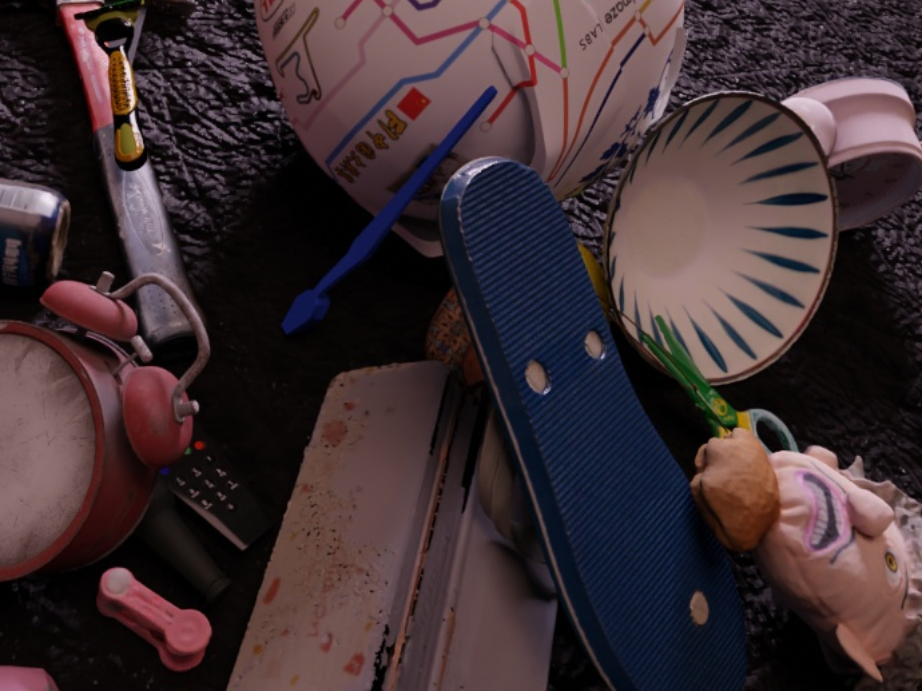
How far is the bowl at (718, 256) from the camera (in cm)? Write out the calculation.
Opposite edges: (718, 92), (718, 384)
Actual span: about 18.1 cm
Span in the image = 384 - 92 = 292 px
Focal length: about 1230 px
Depth = focal length * actual span / span in the image = 1230 * 18.1 / 292 = 76.2 cm
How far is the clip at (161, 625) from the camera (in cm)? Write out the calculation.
Opposite edges: (98, 589), (205, 652)
Actual span: about 5.5 cm
Span in the image = sqrt((205 - 98)^2 + (652 - 589)^2) = 124 px
Depth = focal length * actual span / span in the image = 1230 * 5.5 / 124 = 54.6 cm
